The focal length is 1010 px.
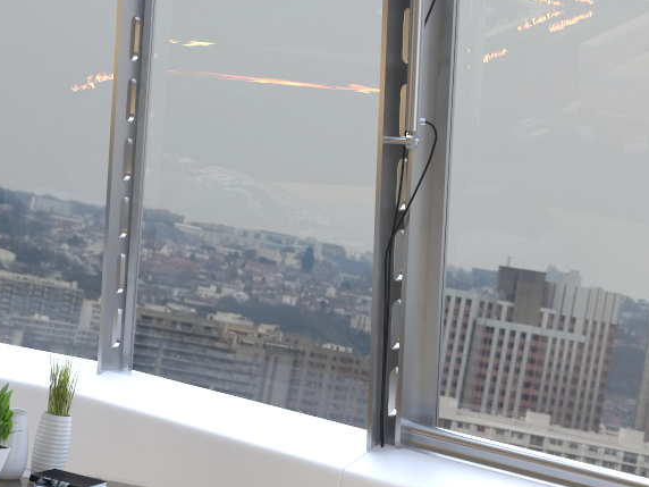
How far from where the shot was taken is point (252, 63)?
464 cm

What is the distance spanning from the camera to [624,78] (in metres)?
3.75

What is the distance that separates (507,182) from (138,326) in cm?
221

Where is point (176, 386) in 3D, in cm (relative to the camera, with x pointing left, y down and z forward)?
(74, 72, 501)

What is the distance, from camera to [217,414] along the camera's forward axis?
457 cm

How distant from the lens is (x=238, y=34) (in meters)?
4.66

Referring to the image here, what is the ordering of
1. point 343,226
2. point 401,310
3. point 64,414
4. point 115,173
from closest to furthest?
point 64,414, point 401,310, point 343,226, point 115,173

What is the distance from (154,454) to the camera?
14.8ft

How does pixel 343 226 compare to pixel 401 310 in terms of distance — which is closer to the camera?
pixel 401 310

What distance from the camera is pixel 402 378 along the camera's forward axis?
4.17 meters

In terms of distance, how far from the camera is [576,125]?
152 inches

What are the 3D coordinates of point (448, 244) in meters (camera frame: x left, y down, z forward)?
(-0.51, 0.01, 4.23)

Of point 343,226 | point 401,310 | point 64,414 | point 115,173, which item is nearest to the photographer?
point 64,414

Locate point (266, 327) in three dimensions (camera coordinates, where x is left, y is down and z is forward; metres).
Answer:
(0.28, 0.40, 4.81)

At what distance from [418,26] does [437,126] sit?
467 mm

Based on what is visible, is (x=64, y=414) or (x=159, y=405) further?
(x=159, y=405)

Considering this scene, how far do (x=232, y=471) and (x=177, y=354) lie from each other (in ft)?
3.33

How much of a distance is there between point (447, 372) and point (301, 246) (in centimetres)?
89

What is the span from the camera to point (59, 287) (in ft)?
17.4

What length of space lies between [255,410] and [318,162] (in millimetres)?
1174

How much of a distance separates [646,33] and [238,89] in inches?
72.9

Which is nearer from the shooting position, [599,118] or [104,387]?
[599,118]

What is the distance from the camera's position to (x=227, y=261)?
16.0ft
